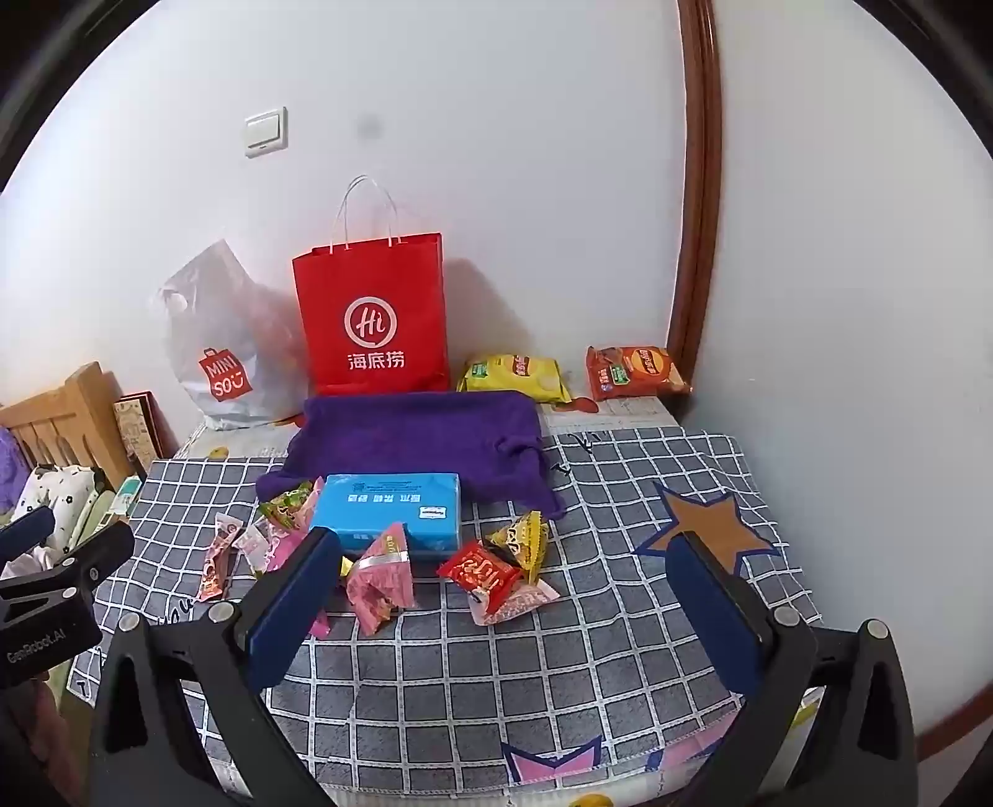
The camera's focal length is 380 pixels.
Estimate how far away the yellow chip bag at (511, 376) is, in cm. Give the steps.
Actual size ≈ 16.6 cm
Endpoints: (466, 371), (562, 382)
Size in pixels = √((562 - 466)² + (382 - 371)²) = 97 px
Distance from the camera = focal length × actual size / size in pixels = 380 × 16.6 / 97 = 65.0 cm
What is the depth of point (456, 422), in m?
0.59
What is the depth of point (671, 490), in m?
0.47
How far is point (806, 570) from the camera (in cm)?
39.1
